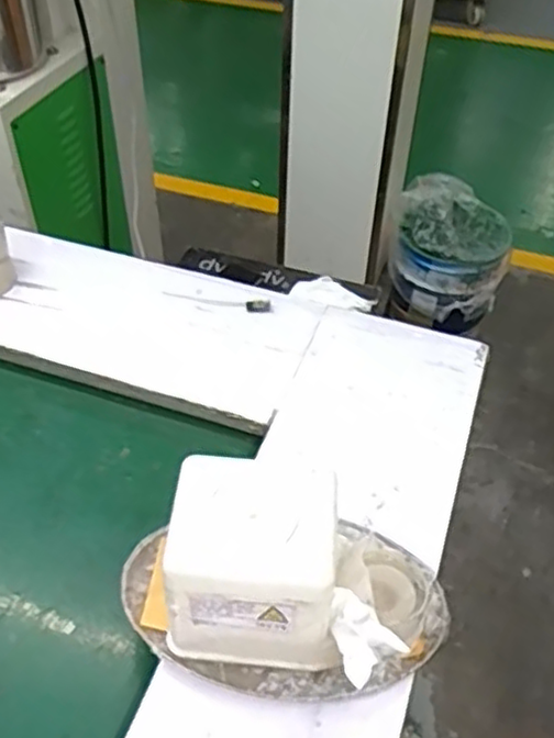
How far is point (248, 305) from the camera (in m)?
1.129
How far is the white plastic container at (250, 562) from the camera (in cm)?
73.0
